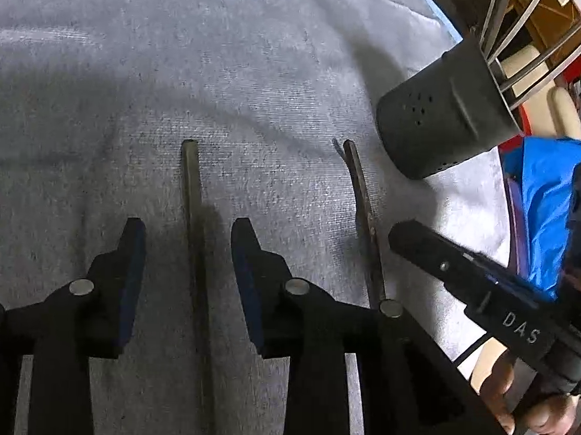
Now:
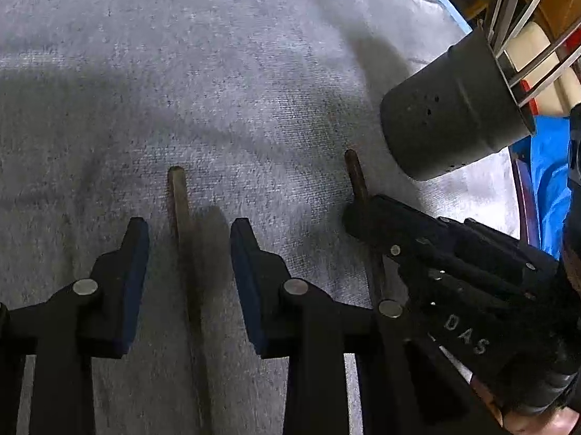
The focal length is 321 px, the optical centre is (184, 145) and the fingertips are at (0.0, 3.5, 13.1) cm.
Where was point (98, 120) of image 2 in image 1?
[118, 93]
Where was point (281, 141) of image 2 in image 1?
[285, 128]
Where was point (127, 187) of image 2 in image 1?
[142, 156]
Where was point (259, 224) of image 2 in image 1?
[264, 202]
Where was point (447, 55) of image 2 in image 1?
[441, 60]
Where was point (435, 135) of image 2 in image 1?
[428, 134]
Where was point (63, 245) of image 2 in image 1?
[77, 207]
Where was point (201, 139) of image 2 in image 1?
[213, 117]
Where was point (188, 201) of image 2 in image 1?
[199, 174]
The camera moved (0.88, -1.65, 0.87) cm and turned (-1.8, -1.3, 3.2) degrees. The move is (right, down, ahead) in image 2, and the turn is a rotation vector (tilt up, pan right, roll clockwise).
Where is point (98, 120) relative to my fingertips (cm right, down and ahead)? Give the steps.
Match in image 1: (118, 93)
Lens distortion: small
With the camera's turn undone = (118, 93) rotated by (1.8, 1.3, -3.2) degrees = (122, 86)
Shift in y = 86 − 120 = -34 px
Pixels from centre = 86 − 145 = -59 px
Depth = (focal length × move down − pixels from centre × move ahead) ÷ shift = (321 × (-1.65) − (-59) × 0.87) ÷ (-34) = (-529.65 − (-51.33)) ÷ (-34) = -478.32 ÷ (-34) = 14.1 cm
Right of the camera = (x − centre x) × depth ÷ focal length = (98 − 184) × 14.1 ÷ 321 = -3.8 cm
Down from the camera = (y − centre y) × depth ÷ focal length = (120 − 145) × 14.1 ÷ 321 = -1.1 cm
Offset = (right, down, depth) − fingertips = (-3.8, -1.1, 14.1) − (0.0, 3.5, 13.1) = (-3.8, -4.6, 1.0) cm
Between the fingers? no
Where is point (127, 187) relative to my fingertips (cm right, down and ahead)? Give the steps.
Match in image 1: (142, 156)
Lens distortion: small
With the camera's turn undone = (142, 156) rotated by (1.8, 1.3, -3.2) degrees = (150, 148)
Shift in y = 148 − 187 = -39 px
Pixels from centre = 148 − 145 = 3 px
Depth = (focal length × move down − pixels from centre × move ahead) ÷ shift = (321 × (-1.65) − 3 × 0.87) ÷ (-39) = (-529.65 − 2.61) ÷ (-39) = -532.26 ÷ (-39) = 13.6 cm
Right of the camera = (x − centre x) × depth ÷ focal length = (127 − 184) × 13.6 ÷ 321 = -2.4 cm
Down from the camera = (y − centre y) × depth ÷ focal length = (187 − 145) × 13.6 ÷ 321 = 1.8 cm
Offset = (right, down, depth) − fingertips = (-2.4, 1.8, 13.6) − (0.0, 3.5, 13.1) = (-2.4, -1.7, 0.5) cm
Between the fingers? maybe
